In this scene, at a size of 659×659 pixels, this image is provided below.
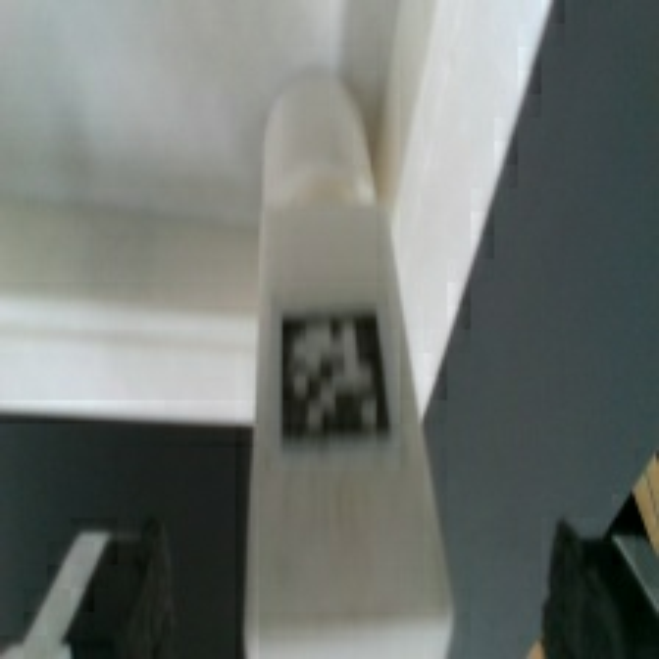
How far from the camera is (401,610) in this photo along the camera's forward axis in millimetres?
73

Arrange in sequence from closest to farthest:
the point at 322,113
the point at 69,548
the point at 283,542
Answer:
the point at 283,542
the point at 322,113
the point at 69,548

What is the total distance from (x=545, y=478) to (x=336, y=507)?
0.682 feet

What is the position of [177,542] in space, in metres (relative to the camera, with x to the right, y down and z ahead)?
(-0.080, 0.063, 0.237)

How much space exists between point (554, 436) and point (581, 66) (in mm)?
121

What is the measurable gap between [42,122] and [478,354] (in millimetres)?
169

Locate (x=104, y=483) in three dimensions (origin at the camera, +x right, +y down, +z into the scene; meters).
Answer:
(-0.104, 0.041, 0.212)

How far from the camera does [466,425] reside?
224mm

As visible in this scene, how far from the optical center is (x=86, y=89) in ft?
0.44

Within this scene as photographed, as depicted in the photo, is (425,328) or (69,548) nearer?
(425,328)

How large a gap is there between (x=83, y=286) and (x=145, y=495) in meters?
0.10

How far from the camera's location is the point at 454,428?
225mm

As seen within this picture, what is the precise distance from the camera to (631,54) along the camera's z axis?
152 millimetres

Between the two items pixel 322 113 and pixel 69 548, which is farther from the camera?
pixel 69 548

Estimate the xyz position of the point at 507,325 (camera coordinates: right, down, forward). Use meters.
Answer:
(0.074, 0.000, 0.199)

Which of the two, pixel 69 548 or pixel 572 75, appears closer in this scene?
pixel 572 75

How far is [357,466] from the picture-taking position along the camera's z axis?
3.30 inches

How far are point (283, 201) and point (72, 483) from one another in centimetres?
14.8

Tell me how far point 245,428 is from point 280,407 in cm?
12.3

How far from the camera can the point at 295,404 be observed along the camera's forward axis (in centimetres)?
8.9

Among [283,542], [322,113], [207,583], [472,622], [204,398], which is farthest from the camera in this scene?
[472,622]

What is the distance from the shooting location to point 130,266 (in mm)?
143

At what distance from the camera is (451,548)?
0.27 meters
